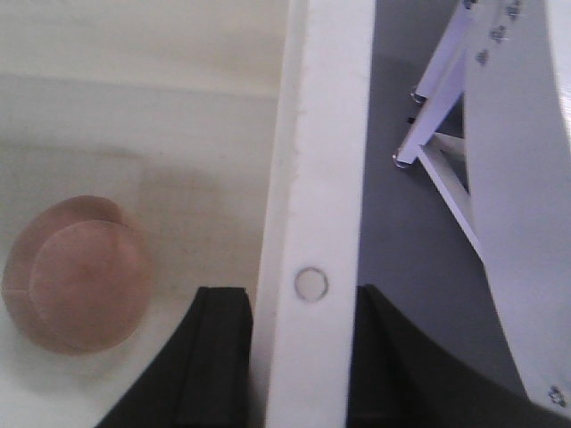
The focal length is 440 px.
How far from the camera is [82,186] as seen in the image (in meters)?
0.32

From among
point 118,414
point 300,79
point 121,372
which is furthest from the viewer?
point 121,372

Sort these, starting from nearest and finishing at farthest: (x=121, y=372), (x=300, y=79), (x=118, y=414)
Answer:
(x=118, y=414), (x=300, y=79), (x=121, y=372)

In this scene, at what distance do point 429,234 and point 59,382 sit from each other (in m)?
0.96

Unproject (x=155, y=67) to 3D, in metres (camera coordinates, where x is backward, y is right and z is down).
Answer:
(-0.304, -0.088, -0.091)

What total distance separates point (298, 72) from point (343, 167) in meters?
0.03

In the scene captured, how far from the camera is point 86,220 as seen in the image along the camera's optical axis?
0.32 metres

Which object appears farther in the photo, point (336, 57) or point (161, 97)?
point (161, 97)

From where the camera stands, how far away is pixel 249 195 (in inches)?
12.67

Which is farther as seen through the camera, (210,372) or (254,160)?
(254,160)

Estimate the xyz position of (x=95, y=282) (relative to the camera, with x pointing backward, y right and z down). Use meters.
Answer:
(-0.314, -0.134, 0.059)

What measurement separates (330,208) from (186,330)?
0.125ft

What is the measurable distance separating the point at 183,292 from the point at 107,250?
0.07 m

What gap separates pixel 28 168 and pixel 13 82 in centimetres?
7.1

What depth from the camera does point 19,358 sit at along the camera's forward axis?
0.946ft

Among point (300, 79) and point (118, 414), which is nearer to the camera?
point (118, 414)

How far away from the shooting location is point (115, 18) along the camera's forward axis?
10.02 inches

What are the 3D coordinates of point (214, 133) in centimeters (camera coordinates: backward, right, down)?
(-32.4, -5.2, -4.9)

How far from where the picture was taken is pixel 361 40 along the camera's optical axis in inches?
3.81

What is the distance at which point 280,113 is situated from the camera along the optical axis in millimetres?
115

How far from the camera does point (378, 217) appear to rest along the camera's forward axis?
1118 mm

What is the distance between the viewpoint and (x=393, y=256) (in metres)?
1.09

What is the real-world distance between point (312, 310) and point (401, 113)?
3.937 ft
